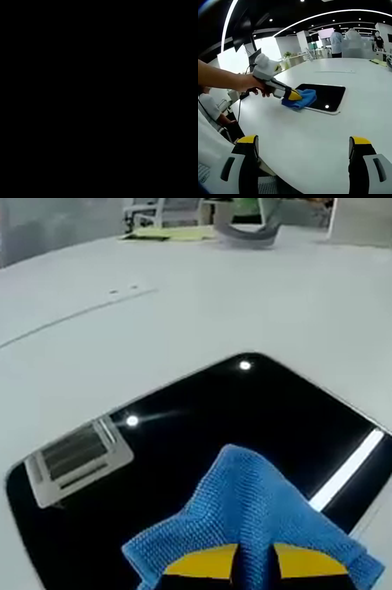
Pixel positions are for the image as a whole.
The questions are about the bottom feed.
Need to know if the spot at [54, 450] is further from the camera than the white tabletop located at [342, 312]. Nope.
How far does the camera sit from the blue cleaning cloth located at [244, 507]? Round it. Approximately 5 inches.
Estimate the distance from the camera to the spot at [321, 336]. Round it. Its depth is about 12 inches.
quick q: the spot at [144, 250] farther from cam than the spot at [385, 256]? Nope.
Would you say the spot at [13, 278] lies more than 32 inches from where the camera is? Nope.
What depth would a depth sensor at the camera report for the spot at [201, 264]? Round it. I'd estimate 21 inches.
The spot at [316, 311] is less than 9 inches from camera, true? Nope.
